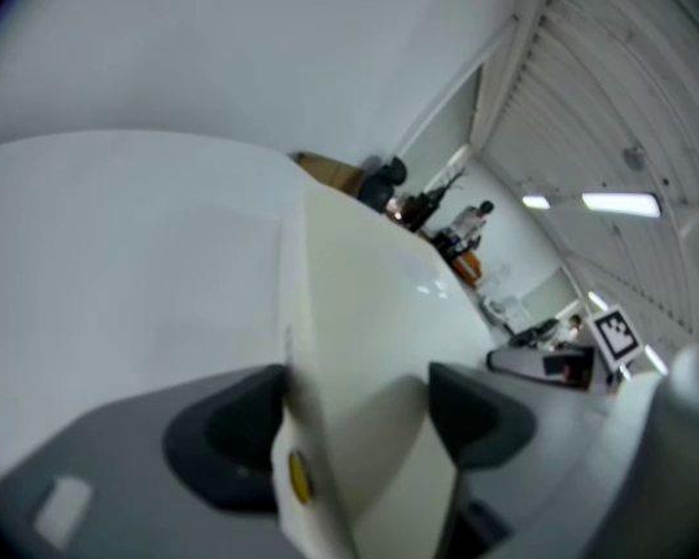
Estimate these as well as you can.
does the folder near (359, 367) exceed 4.5 cm in distance from the camera
(Y/N)
=> Y
What's the camera's distance to the spot at pixel (457, 107)? Answer in a sentence.
=> The camera is 161.5 cm from the spot at pixel (457, 107).
Taking the spot at pixel (473, 327) as the closer one, how much farther is the spot at pixel (453, 127)? Tell me briefly.
=> Looks like 194.1 cm.
What's the camera depth reading for the spot at pixel (444, 413)? Answer in a sentence.
=> I'd say 7.1 cm.
